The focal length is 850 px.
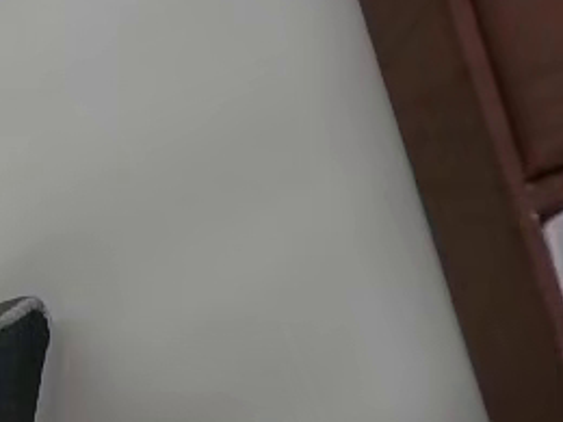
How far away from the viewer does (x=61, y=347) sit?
10.4cm

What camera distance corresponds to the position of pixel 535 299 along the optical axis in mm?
89

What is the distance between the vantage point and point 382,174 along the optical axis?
0.376ft

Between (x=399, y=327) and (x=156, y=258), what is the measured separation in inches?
1.31

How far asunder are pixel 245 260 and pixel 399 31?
3.5 centimetres

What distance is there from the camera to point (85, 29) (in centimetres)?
11.2

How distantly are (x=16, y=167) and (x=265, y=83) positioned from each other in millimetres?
34

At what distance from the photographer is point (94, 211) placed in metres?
0.108

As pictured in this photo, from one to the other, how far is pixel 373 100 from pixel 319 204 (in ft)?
0.054

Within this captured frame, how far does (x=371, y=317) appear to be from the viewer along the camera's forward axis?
0.365 ft

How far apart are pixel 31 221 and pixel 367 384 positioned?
48 mm

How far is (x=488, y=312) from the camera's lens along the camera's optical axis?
0.336 ft

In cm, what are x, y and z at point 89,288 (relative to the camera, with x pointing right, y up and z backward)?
(-2.4, -1.0, -10.6)

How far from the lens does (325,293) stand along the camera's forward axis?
11.1 cm

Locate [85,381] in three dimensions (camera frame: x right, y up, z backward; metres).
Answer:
(-0.025, -0.021, -0.104)

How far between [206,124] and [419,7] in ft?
0.104

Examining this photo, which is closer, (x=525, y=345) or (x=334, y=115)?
(x=525, y=345)

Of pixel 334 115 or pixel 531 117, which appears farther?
pixel 334 115

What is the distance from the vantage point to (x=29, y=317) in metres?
0.095

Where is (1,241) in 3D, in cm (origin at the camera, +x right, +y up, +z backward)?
(-3.5, -0.4, -10.6)
